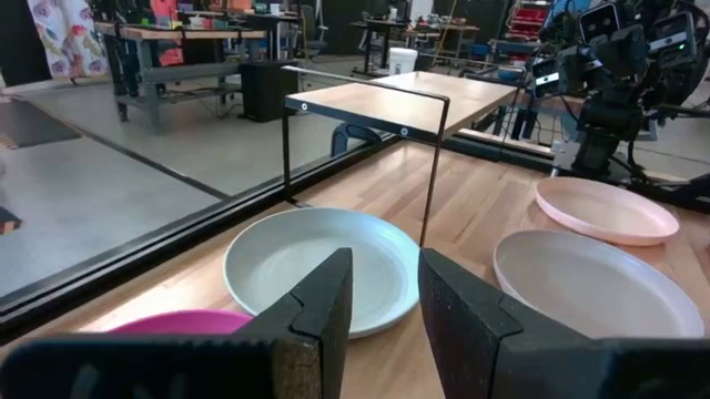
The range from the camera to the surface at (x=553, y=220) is 0.523 metres.
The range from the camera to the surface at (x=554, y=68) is 0.530 metres.
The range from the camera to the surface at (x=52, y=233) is 1.782 metres.
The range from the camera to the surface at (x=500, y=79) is 1.790 metres.
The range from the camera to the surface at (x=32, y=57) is 3.944 metres.
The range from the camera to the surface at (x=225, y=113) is 3.947 metres.
